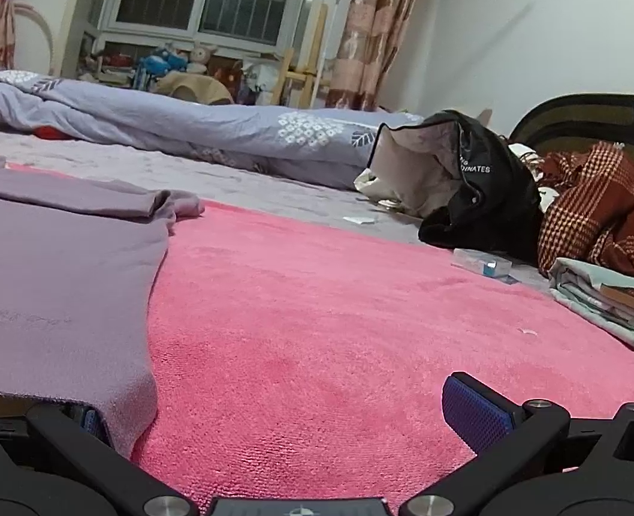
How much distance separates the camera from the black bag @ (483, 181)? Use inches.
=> 26.6 inches
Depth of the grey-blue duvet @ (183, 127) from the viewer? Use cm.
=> 108.5 centimeters
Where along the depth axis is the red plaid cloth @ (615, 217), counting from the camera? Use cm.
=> 68.7 centimeters
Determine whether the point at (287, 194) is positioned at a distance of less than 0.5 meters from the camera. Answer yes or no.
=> no
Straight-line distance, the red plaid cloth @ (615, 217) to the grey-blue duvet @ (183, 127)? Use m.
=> 1.004 meters
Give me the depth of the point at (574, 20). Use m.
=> 1.376 meters
